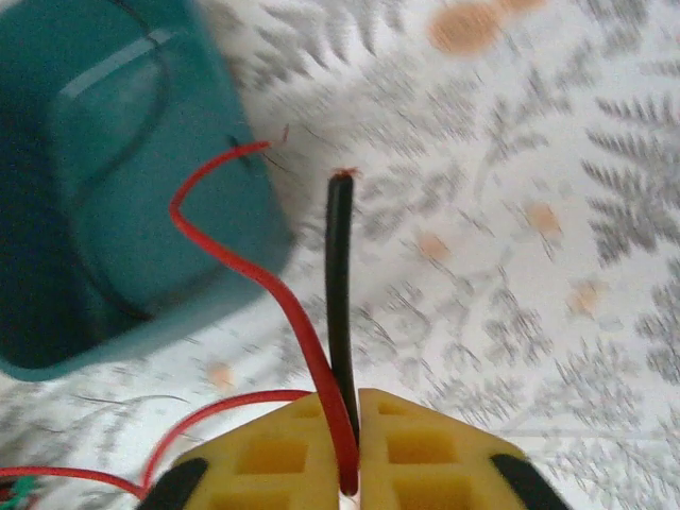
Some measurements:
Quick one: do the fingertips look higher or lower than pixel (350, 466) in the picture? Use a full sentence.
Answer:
The fingertips are higher in the picture.
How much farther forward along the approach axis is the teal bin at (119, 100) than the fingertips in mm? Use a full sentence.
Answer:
The fingertips would come level with the teal bin at (119, 100) after a forward move of 252 mm.
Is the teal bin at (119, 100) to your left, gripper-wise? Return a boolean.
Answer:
true
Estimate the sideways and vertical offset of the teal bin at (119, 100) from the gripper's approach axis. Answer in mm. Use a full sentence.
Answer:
In the gripper's own frame, pointing the fingers straight at the teal bin at (119, 100) calls for a shift of 163 mm left and 47 mm up.
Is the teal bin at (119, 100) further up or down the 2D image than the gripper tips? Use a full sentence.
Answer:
The teal bin at (119, 100) is further up in the 2D image.
